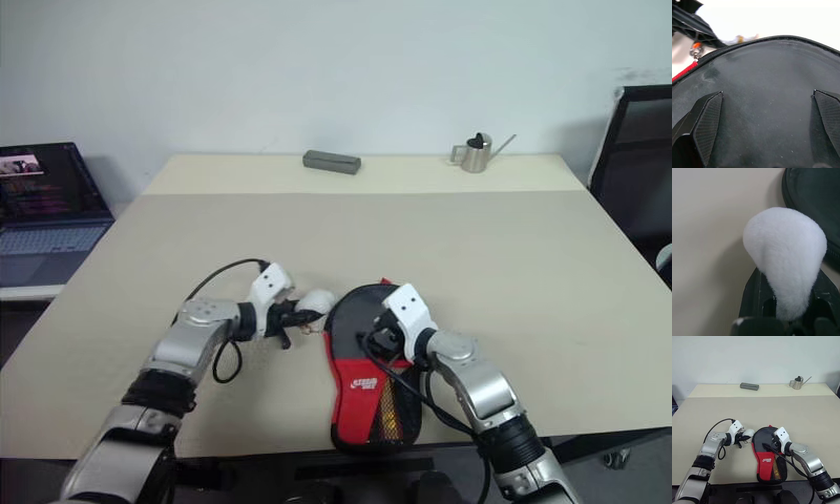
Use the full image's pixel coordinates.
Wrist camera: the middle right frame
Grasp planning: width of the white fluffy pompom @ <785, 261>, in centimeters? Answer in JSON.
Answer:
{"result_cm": 3.4}
